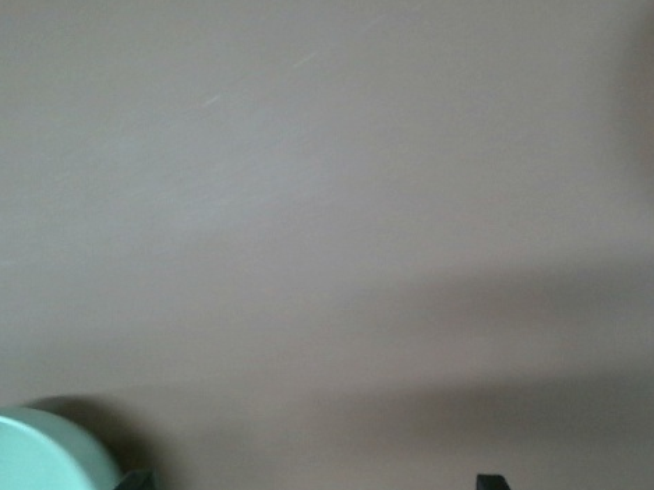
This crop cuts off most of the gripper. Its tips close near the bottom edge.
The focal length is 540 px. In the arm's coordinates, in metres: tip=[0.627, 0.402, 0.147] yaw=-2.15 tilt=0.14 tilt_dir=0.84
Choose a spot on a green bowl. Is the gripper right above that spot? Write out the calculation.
Green bowl: at (6, 479)
Where the gripper would land: (370, 369)
Offset right in the picture ≈ -0.221 m
Offset up in the picture ≈ -0.068 m
Picture right, in the arm's axes = (cos(yaw), sin(yaw)) = (cos(-2.15), sin(-2.15)) = (-0.547, -0.837)
Picture up, in the arm's axes = (-sin(yaw), cos(yaw)) = (0.837, -0.547)
Move = offset right * picture right + offset up * picture up = -0.221 * (-0.547, -0.837) + (-0.068) * (0.837, -0.547) = (0.064, 0.222) m
New position = tip + move = (0.627, 0.402) + (0.064, 0.222) = (0.691, 0.624) m
Length of the move = sqrt(0.064^2 + 0.222^2) = 0.231 m
Lined up (within 0.02 m)? 0.231 >= 0.02, so no
